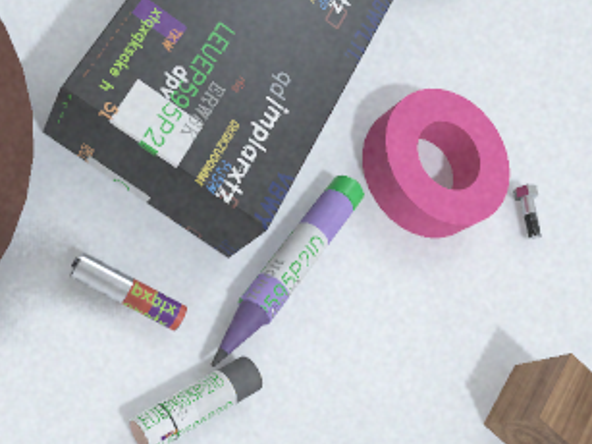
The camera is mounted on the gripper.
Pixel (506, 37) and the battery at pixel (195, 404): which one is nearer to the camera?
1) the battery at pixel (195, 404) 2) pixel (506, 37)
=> 1) the battery at pixel (195, 404)
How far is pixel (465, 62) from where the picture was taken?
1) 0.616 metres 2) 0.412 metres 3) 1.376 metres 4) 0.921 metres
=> 2) 0.412 metres
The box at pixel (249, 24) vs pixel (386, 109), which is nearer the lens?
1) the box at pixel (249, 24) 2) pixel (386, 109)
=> 1) the box at pixel (249, 24)
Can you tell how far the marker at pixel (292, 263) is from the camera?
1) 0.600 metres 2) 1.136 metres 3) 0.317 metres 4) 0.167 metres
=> 3) 0.317 metres
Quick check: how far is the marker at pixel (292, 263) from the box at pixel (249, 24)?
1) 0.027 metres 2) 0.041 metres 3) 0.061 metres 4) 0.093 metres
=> 4) 0.093 metres
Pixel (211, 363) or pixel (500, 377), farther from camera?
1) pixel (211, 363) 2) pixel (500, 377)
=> 2) pixel (500, 377)
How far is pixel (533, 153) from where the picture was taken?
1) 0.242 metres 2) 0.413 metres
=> 2) 0.413 metres
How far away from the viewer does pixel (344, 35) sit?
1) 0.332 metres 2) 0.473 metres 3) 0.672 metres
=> 1) 0.332 metres
